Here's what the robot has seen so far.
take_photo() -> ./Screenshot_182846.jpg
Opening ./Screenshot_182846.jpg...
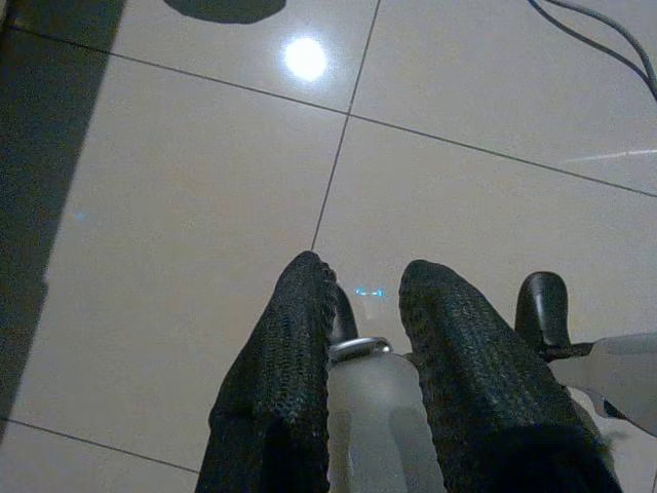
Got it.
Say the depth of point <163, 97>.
62.0 cm
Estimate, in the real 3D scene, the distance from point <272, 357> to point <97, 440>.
67.8 cm
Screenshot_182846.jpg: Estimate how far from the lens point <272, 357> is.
6.6 cm
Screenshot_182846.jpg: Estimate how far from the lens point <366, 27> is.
62.9 cm
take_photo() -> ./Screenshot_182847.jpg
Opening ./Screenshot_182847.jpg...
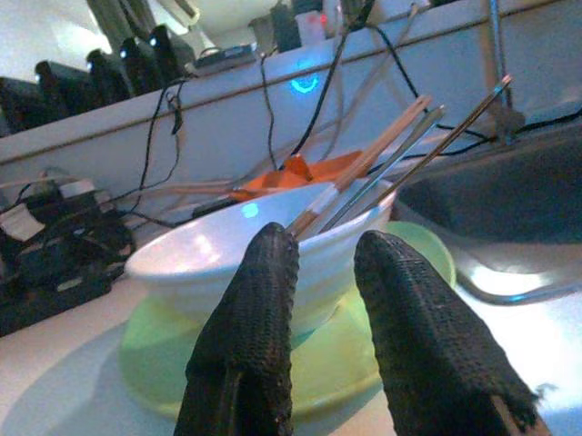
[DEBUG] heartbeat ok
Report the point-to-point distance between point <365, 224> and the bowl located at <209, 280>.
7.9 cm
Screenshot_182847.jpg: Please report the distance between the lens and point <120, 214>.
60.8 cm
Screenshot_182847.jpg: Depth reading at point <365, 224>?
18.2 cm
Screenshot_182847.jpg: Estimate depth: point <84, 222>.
53.9 cm
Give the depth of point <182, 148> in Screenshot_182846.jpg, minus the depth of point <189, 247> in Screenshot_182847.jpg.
34.4 cm
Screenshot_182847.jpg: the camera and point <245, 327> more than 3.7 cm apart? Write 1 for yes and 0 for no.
1
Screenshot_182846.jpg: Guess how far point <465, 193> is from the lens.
62.4 cm
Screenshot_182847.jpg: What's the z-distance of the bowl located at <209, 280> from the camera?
17.1 cm
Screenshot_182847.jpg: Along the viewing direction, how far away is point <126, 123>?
59.4 cm
